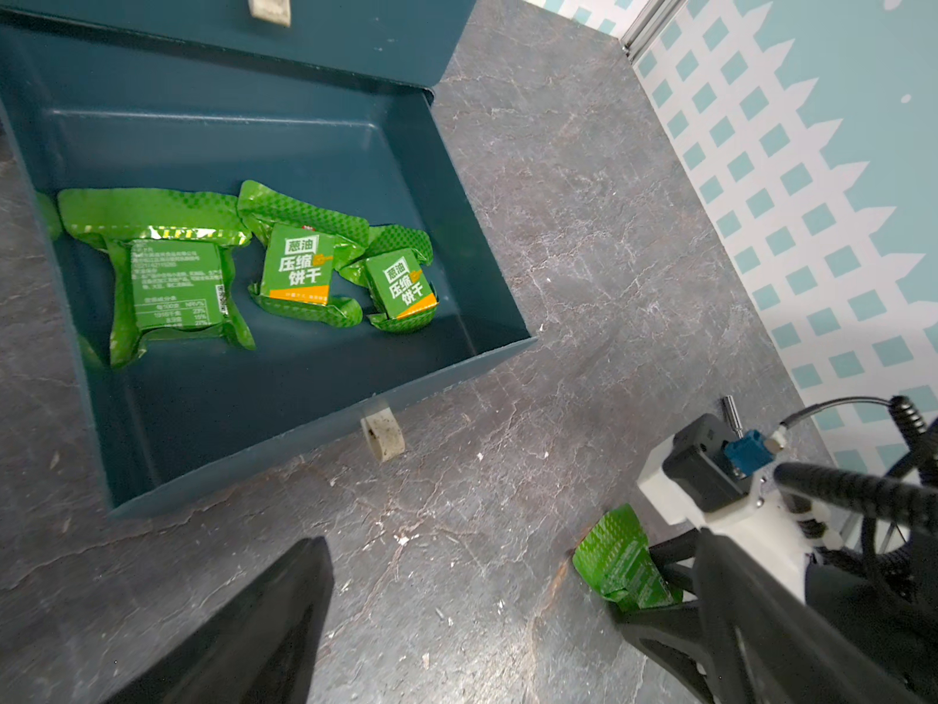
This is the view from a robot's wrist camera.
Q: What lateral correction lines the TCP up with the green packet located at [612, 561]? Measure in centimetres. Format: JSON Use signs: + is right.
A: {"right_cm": 7.2}
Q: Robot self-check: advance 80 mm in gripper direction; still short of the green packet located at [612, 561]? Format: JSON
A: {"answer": true}
